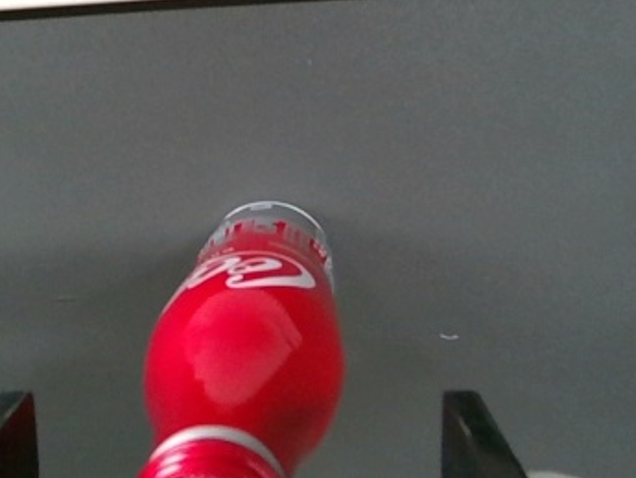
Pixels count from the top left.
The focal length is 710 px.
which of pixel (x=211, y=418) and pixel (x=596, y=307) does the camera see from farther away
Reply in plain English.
Pixel (x=596, y=307), I'd say.

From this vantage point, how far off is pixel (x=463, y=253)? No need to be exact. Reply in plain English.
About 12 inches from the camera.

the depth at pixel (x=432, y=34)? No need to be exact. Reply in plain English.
Close to 11 inches.

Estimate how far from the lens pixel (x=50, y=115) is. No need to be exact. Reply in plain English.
The camera is 11 inches from pixel (x=50, y=115).

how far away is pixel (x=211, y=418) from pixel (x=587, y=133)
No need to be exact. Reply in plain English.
It comes to 8 inches.

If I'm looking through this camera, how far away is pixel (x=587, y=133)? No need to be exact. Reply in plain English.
11 inches or so.

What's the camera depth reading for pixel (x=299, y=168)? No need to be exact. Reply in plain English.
Somewhere near 11 inches.

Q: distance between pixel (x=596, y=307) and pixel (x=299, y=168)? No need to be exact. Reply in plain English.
approx 5 inches

